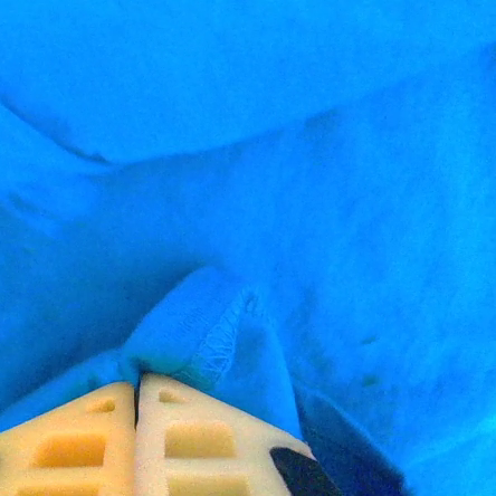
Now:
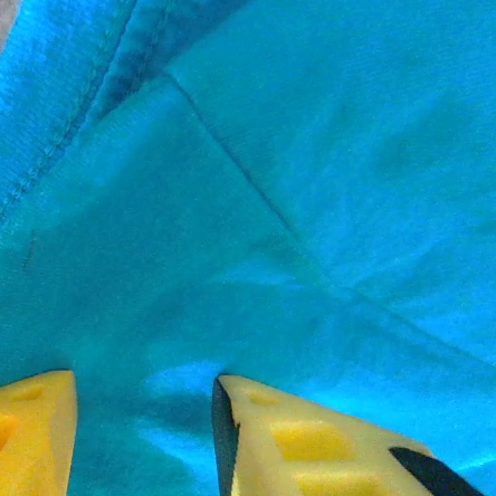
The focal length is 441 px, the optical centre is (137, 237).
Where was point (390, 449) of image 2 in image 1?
on the gripper
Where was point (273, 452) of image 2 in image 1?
on the gripper
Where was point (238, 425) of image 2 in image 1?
on the gripper
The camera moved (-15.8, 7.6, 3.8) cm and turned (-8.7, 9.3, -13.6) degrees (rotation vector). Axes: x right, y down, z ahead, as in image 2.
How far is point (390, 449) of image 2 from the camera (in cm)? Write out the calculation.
Same point in image 1: it moves with the camera, so can't triangulate
Depth by eye ~ 6.2 cm
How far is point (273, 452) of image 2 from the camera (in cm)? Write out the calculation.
Same point in image 1: it moves with the camera, so can't triangulate
Depth by eye ~ 6.2 cm
